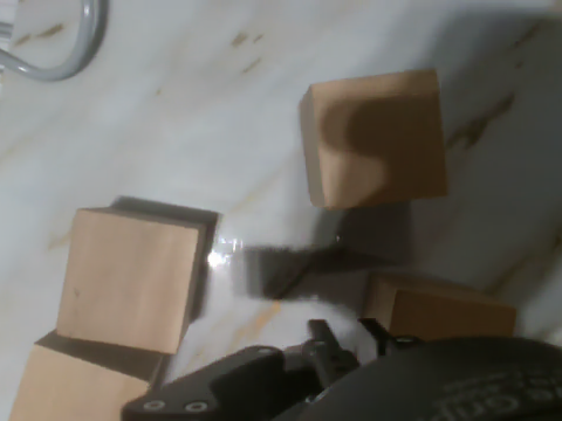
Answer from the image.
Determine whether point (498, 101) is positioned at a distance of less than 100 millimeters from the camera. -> nope
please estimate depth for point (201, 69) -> Approximately 303 millimeters.
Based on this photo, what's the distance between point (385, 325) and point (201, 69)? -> Looks like 173 millimeters.
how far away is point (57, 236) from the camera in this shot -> It's about 301 millimeters away.
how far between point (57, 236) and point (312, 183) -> Around 150 millimeters, point to point.
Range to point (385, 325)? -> I'd estimate 257 millimeters.
